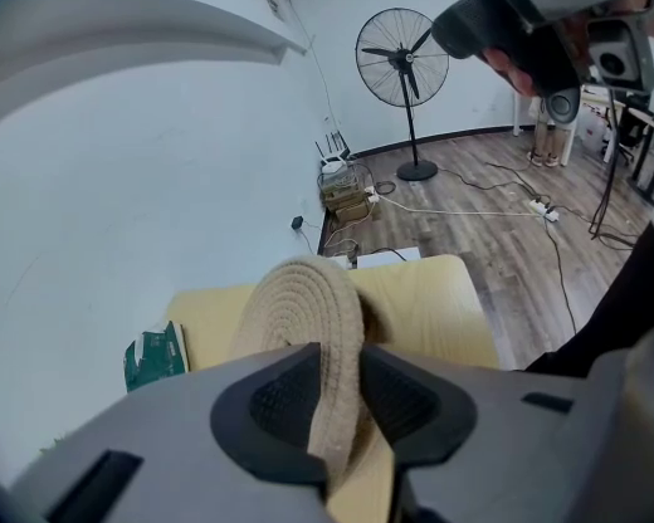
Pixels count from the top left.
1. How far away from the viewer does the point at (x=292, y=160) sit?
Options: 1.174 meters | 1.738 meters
1.174 meters
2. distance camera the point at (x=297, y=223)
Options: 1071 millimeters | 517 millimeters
1071 millimeters
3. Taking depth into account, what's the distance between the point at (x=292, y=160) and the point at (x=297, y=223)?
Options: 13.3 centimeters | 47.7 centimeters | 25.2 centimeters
47.7 centimeters
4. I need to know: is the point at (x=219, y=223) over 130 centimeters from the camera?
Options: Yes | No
No
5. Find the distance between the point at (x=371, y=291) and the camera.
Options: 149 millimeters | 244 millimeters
244 millimeters
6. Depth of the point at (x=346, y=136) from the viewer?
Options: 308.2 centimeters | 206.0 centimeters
206.0 centimeters
